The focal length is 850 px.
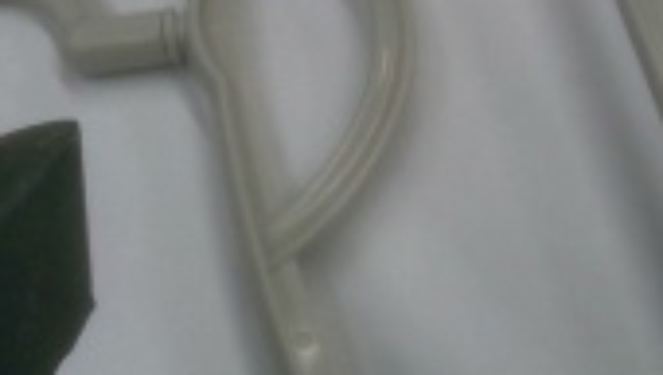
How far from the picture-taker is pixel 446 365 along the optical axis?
16.6 cm

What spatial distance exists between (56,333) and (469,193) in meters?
0.112

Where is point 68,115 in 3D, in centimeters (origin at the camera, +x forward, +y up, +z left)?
(19.2, 1.7, 6.0)

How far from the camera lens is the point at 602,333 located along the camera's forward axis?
16.9 centimetres

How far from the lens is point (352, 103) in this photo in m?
0.195

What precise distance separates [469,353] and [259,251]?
4.5 centimetres

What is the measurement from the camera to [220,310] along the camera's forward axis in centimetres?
17.1

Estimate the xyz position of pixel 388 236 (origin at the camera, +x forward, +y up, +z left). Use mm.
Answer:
(179, -10, -12)

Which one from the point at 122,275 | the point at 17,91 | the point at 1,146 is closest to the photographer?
the point at 1,146

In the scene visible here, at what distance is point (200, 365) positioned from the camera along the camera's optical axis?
0.165 meters

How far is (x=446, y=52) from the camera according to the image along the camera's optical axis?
0.664ft

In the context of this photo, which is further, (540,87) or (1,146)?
(540,87)

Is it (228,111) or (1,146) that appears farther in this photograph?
(228,111)

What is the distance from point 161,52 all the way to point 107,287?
0.055 m

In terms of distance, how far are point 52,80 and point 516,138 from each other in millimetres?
108

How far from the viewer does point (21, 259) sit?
8.0cm

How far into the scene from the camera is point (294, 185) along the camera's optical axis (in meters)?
0.184

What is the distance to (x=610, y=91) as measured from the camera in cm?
19.7

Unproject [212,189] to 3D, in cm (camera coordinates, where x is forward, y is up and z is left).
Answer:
(18.4, 0.0, 2.6)

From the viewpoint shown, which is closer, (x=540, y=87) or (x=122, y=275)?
(x=122, y=275)

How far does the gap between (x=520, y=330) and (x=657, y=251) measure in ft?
0.113

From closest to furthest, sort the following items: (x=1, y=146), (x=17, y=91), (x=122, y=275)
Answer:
(x=1, y=146) → (x=122, y=275) → (x=17, y=91)

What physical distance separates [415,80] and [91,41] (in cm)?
7.5
